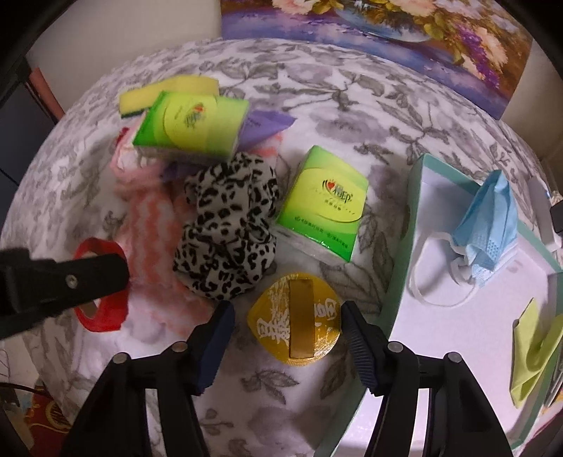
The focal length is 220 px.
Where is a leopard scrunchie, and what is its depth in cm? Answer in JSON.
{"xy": [225, 232], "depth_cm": 9.8}
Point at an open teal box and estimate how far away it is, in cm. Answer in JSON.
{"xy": [400, 246], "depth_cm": 13.0}
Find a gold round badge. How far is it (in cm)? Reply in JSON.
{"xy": [298, 316], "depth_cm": 10.8}
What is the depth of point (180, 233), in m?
0.115
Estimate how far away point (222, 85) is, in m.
0.202
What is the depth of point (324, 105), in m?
0.182
